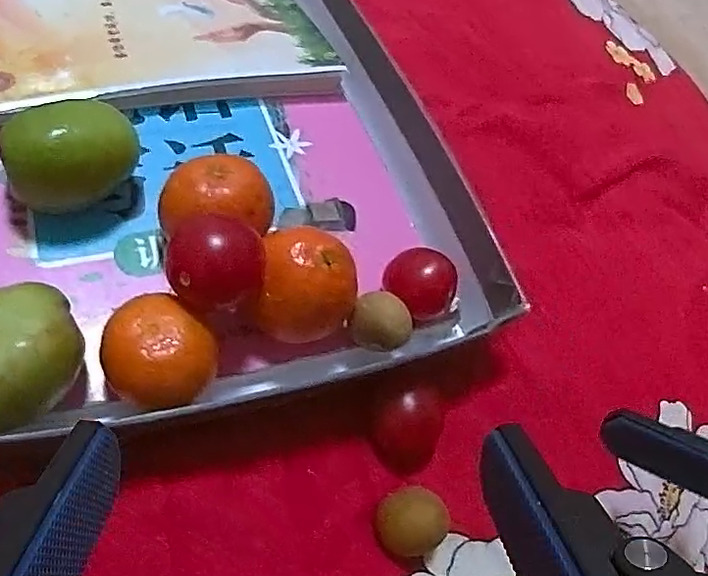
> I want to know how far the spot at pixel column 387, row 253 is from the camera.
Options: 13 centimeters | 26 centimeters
26 centimeters
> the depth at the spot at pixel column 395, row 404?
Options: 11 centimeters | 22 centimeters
22 centimeters
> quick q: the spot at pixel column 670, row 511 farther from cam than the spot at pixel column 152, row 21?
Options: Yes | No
No
